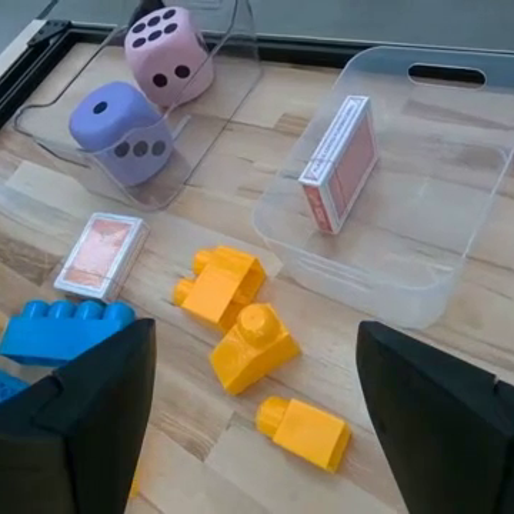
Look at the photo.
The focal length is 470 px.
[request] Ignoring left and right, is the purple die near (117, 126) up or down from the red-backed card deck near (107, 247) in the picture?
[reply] up
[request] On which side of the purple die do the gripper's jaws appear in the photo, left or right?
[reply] right
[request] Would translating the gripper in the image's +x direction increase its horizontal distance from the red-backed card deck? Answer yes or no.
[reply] yes
